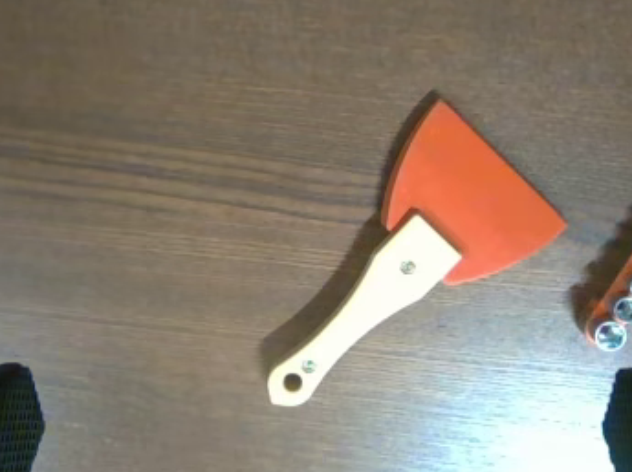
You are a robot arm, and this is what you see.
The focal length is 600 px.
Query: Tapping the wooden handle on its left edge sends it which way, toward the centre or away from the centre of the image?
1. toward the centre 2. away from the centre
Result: 2.
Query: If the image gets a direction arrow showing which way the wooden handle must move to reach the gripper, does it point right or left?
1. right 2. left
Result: 2.
